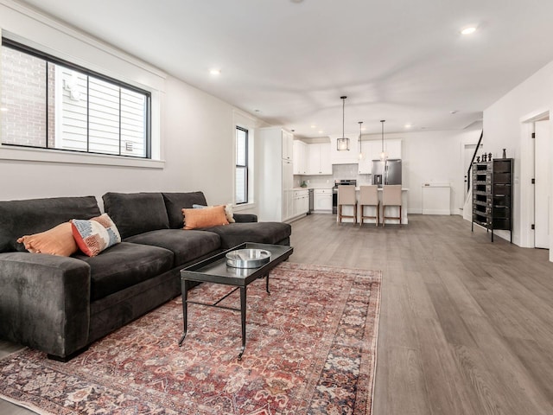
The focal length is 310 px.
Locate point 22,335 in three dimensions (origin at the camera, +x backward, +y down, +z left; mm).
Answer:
(-1826, 761, 1503)

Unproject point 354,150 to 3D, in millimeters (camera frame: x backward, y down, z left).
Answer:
(-9625, -1795, -2443)

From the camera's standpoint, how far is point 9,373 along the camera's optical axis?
1652mm

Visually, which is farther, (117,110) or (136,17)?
(117,110)

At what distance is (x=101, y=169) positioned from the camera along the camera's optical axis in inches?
131

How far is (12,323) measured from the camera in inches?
73.0

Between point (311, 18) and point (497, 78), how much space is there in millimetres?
3380

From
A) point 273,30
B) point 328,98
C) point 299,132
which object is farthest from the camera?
point 299,132

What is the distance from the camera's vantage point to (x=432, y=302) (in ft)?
8.62

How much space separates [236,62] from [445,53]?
2528mm

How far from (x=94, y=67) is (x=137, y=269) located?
234 centimetres

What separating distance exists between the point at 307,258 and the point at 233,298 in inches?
67.2

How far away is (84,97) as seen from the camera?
3271mm

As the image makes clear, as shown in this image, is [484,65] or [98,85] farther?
[484,65]

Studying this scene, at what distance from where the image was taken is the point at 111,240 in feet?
8.37

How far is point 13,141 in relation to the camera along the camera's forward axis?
8.87ft

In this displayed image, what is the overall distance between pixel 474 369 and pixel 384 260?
2392mm

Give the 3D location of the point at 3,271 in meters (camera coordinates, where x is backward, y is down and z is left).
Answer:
(-1.86, 0.39, 1.65)

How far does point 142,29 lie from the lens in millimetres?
3074

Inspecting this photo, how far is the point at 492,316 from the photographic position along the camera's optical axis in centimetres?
233

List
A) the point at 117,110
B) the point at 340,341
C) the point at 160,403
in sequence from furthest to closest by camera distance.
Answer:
the point at 117,110, the point at 340,341, the point at 160,403

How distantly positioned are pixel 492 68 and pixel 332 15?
2.76m
